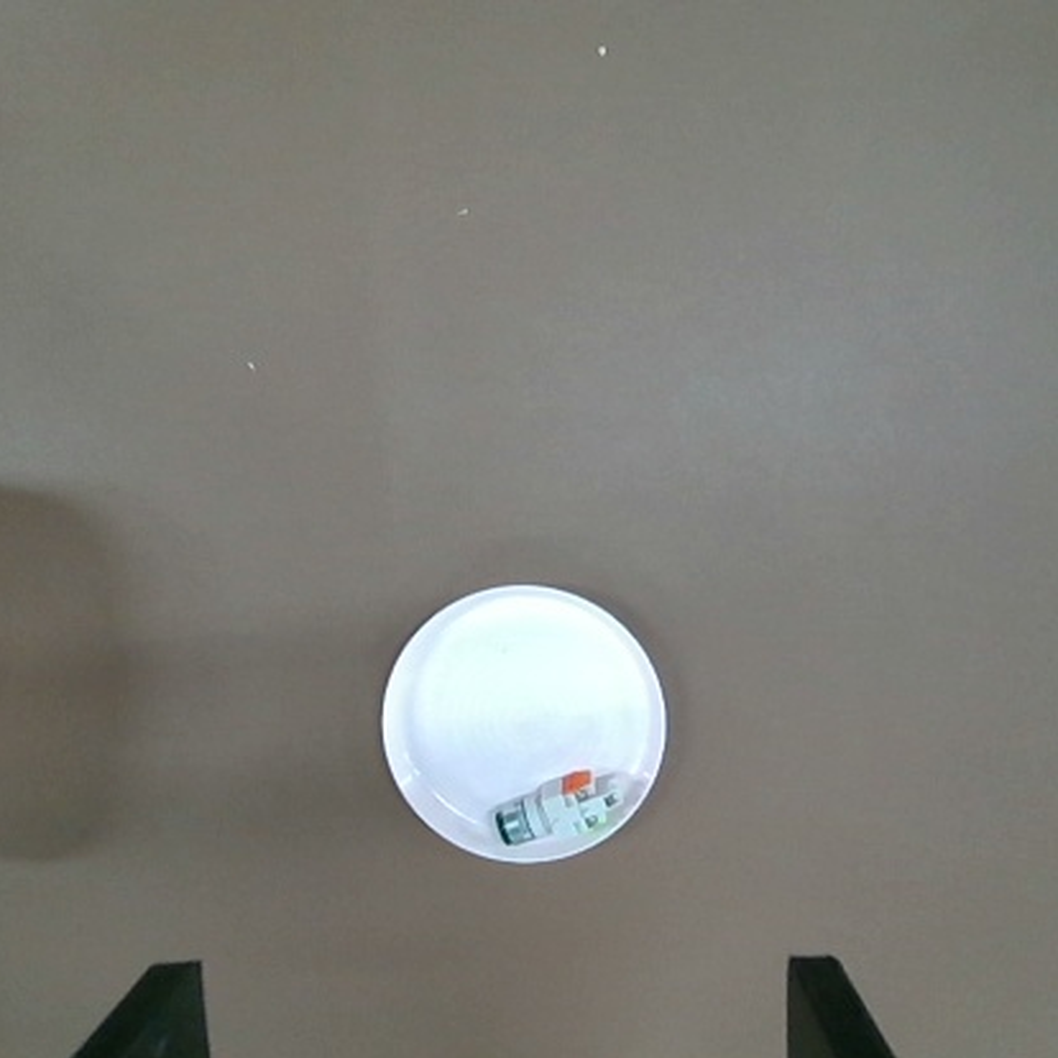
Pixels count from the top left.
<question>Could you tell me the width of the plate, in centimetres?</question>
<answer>roughly 18.5 cm</answer>
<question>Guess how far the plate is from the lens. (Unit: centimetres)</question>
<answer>roughly 65.6 cm</answer>
